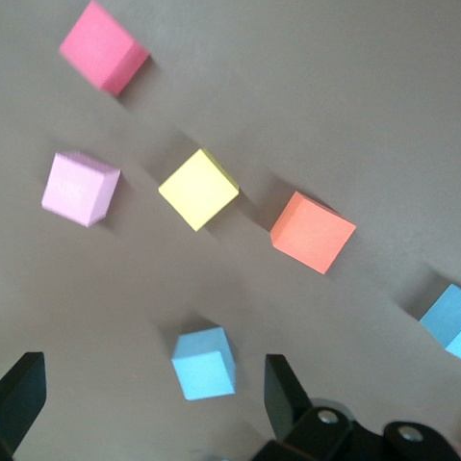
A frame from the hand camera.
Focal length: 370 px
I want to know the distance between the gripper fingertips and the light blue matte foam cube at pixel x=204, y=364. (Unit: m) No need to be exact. 0.30 m
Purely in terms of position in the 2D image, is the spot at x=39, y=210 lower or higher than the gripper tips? higher
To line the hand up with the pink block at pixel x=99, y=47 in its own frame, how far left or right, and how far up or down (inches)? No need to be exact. 3 in left, 9 in up
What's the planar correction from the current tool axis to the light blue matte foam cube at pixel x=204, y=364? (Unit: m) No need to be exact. 0.04 m right, 0.12 m down
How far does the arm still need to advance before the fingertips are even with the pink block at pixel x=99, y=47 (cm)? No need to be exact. 23 cm
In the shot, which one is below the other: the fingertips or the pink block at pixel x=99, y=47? the fingertips
